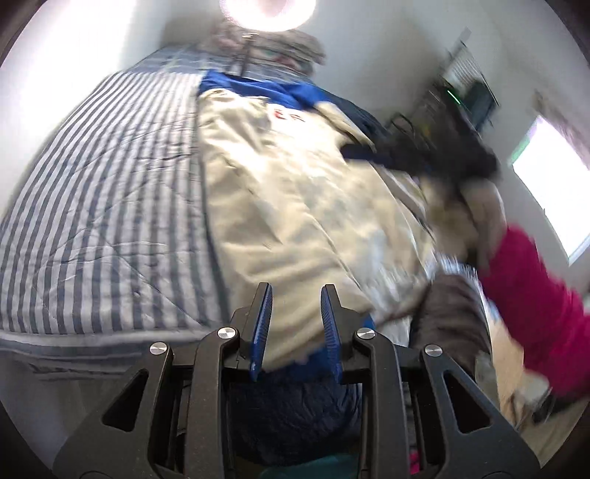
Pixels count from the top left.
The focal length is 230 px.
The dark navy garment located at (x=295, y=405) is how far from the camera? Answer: Its depth is about 14.5 inches.
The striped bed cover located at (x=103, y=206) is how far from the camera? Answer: Its depth is about 8.2 inches.
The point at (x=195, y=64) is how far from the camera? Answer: Its depth is about 29.0 inches.
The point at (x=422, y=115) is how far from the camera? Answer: Its depth is about 74.8 inches.
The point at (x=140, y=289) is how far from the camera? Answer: Its depth is about 7.2 inches.
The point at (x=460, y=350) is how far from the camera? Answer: Its depth is about 8.5 inches.
